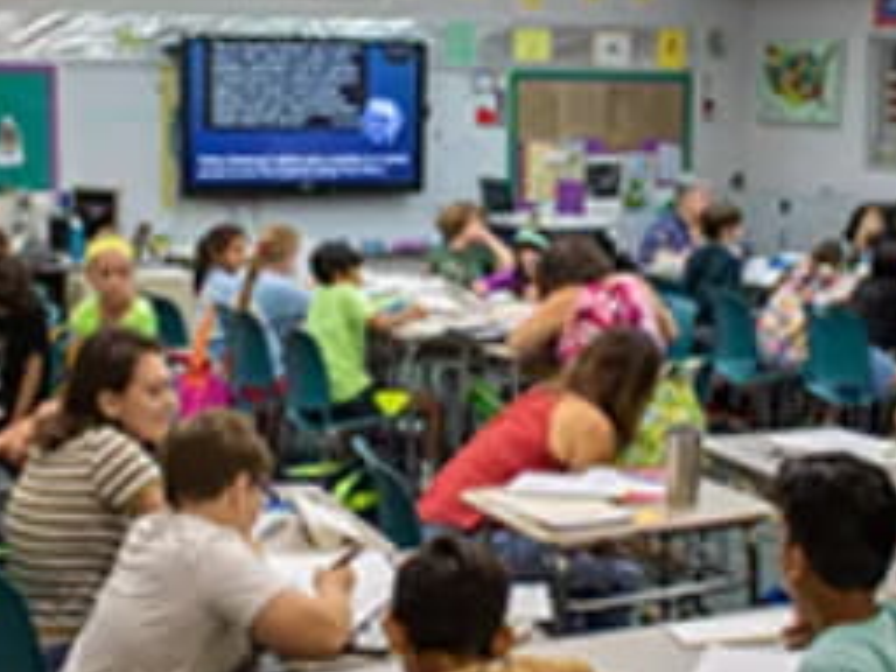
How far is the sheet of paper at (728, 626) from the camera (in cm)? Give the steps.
Edge pixels: (667, 632), (794, 615)
Real span ≈ 24.5 cm
Span in pixels = √((794 - 667)² + (632 - 615)²) = 128 px
Focal length ≈ 1720 px
Distance from the camera = focal length · real span / span in pixels = 1720 · 24.5 / 128 = 329.2 cm
